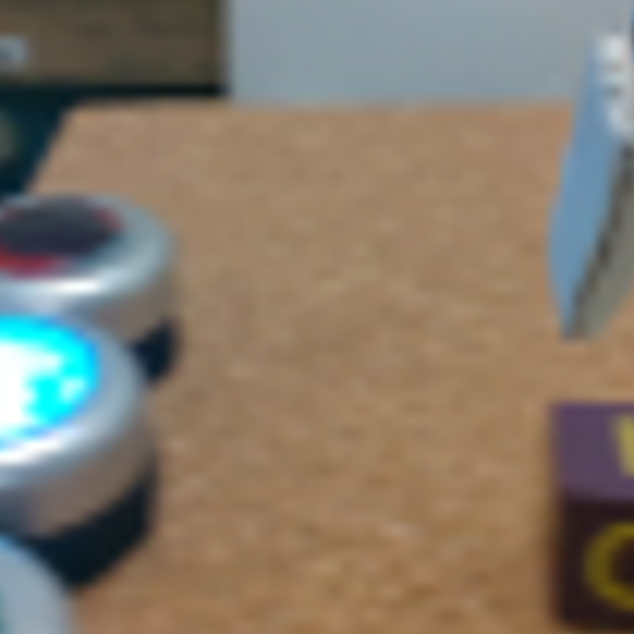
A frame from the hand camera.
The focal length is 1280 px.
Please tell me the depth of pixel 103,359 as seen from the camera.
approximately 30.1cm
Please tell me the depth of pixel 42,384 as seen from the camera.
approximately 28.8cm
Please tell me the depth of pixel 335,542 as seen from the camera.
approximately 30.4cm
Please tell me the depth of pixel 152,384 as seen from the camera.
approximately 36.3cm
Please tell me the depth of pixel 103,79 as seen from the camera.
approximately 155.5cm
